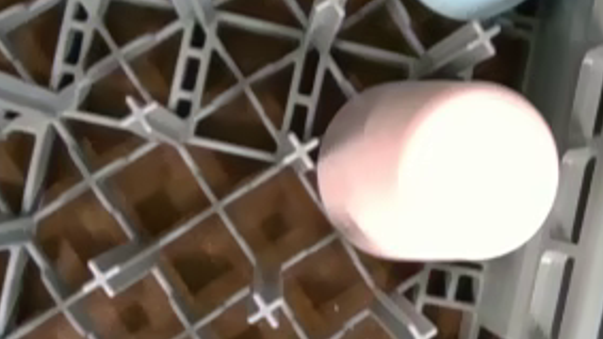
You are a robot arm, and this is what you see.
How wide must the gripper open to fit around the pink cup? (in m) 0.060
